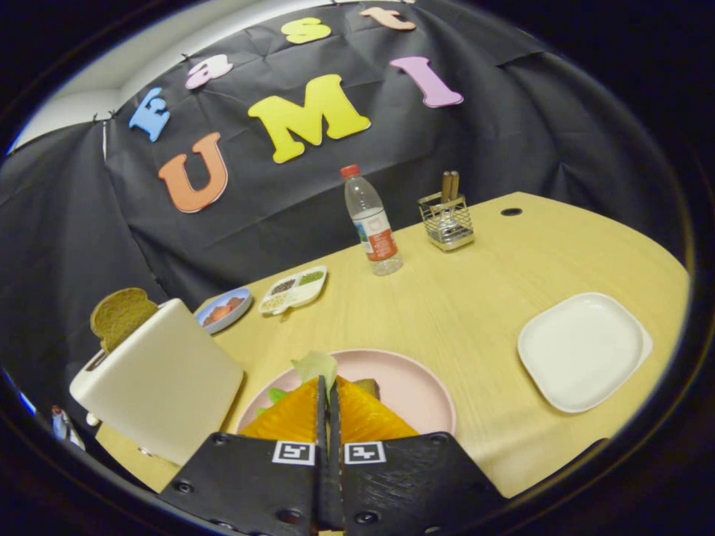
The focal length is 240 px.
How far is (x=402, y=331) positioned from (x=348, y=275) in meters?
0.252

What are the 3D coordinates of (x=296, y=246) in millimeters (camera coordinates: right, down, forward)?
(-213, -88, 814)

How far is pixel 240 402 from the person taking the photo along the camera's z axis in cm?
24.3

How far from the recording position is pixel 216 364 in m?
0.243

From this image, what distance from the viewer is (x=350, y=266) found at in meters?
0.571

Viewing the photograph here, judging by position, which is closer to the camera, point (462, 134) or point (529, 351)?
point (529, 351)

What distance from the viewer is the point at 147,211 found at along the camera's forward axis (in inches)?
26.41

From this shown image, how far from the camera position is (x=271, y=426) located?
7.6 cm

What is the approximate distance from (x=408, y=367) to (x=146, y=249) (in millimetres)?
1082

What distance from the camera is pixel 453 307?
30.7cm

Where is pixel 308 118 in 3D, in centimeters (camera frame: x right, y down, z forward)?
(-15.3, -59.0, 65.6)

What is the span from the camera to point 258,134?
26.18 inches

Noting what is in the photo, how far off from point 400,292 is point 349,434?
33.0cm

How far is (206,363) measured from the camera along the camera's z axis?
0.227 m

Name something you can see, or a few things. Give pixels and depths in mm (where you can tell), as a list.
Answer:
- water bottle [372,224]
- leafy greens [316,366]
- pink plate [413,383]: 198 mm
- wooden table [472,297]: 311 mm
- cream toaster [162,380]: 154 mm
- brown bread slice [120,316]

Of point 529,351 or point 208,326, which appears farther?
point 208,326

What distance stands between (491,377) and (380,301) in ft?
0.763

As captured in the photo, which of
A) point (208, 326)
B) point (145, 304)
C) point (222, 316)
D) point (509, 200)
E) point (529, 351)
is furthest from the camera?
point (509, 200)
